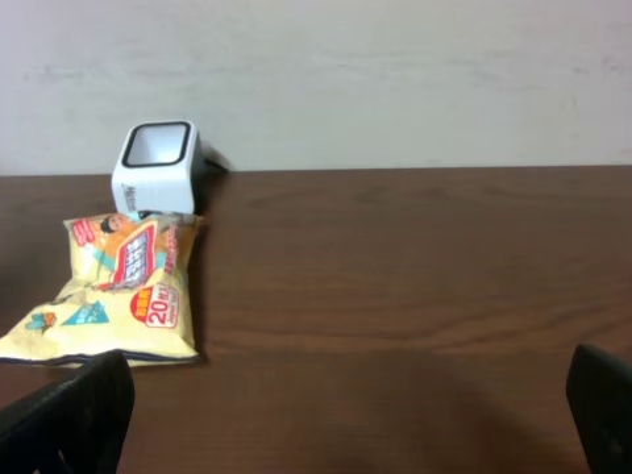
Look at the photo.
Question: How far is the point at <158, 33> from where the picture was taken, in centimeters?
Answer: 54.4

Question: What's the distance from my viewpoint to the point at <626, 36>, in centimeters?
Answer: 49.9

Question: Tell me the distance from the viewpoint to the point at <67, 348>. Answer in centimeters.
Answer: 29.0

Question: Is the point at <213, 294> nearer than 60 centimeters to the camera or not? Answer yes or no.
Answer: Yes.

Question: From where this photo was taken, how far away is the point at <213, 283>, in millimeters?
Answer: 402

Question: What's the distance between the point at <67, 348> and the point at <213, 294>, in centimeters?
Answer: 12.4

